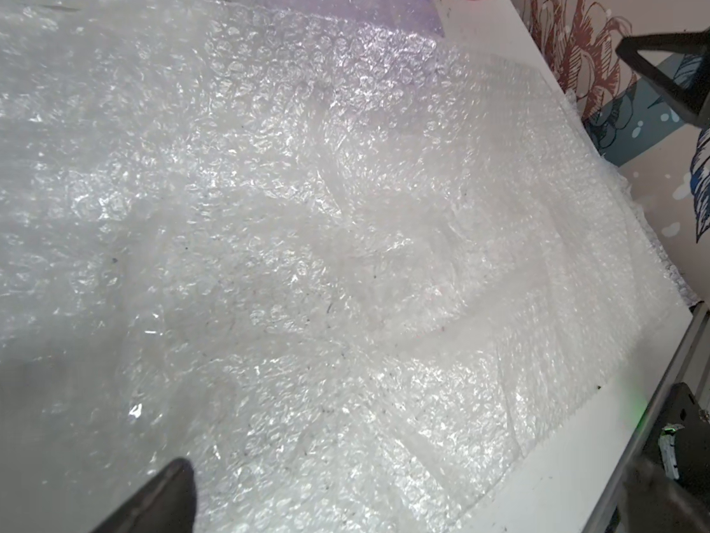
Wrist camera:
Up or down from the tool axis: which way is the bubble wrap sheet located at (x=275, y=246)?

down

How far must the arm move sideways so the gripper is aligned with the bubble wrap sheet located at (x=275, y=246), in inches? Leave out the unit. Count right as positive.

-3.0

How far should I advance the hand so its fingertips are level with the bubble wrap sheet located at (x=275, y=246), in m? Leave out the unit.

0.154

